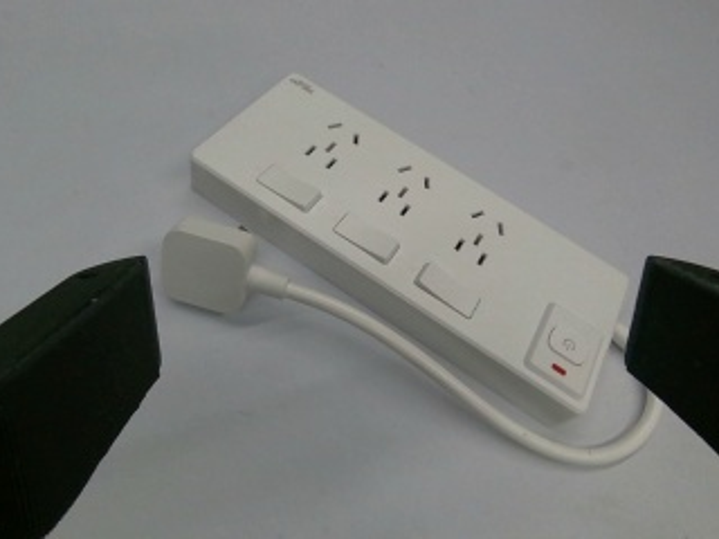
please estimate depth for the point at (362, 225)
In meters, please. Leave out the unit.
0.230
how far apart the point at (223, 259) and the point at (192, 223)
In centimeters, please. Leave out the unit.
2.1
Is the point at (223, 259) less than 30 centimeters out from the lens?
Yes.
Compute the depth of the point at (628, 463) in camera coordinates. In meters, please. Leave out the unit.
0.226
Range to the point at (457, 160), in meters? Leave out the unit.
0.304
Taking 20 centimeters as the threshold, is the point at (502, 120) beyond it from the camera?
Yes.
